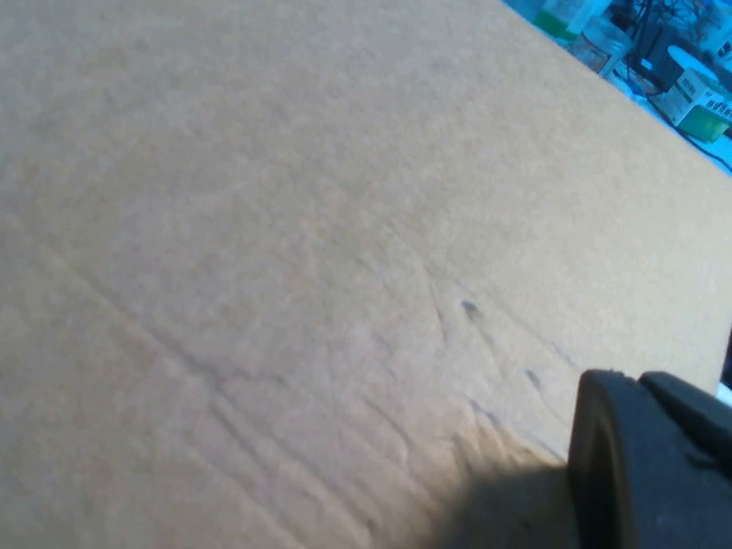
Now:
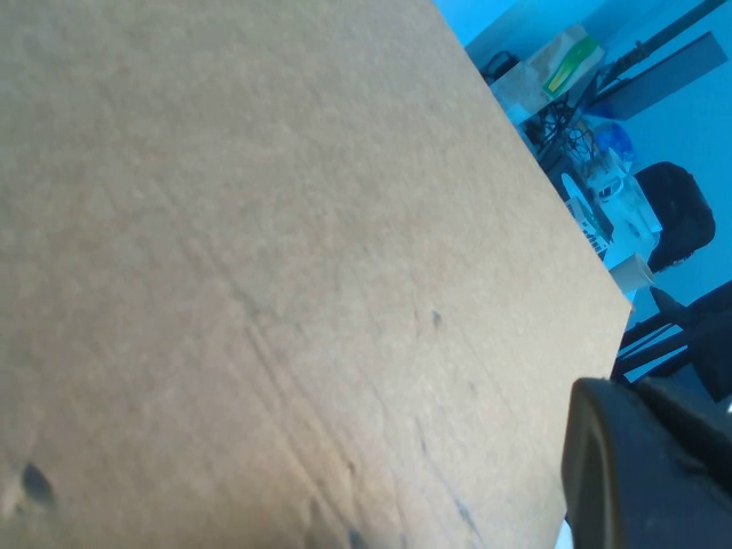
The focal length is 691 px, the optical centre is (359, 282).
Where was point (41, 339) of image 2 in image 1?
out of view
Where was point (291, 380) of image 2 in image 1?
[275, 445]
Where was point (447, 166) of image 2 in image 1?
[466, 126]
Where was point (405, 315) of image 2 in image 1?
[425, 319]
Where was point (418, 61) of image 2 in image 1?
[411, 22]
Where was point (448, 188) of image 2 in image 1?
[470, 150]
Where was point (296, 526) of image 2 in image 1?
out of view
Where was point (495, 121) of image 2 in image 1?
[528, 51]
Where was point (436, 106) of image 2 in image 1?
[442, 64]
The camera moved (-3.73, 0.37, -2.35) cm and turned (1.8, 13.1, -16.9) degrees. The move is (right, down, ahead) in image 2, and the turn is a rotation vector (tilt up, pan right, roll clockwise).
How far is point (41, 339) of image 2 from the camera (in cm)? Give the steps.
Same point in image 1: out of view, so can't triangulate
Estimated depth ~ 10.5 cm
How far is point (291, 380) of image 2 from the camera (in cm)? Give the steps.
Same point in image 1: (275, 445)
Lens distortion: small
Corrected for the turn = (275, 445) rotated by (-1.8, -13.1, 16.9) degrees = (56, 421)
Disparity in x = 56 - 291 = -235 px
Pixels from centre = 56 - 359 = -303 px
Depth = (focal length * move right - pixels from centre * move ahead) / disparity = (691 * (-3.73) - (-303) * (-2.35)) / (-235) = (-2577.43 - 712.05) / (-235) = -3289.48 / (-235) = 14.0 cm
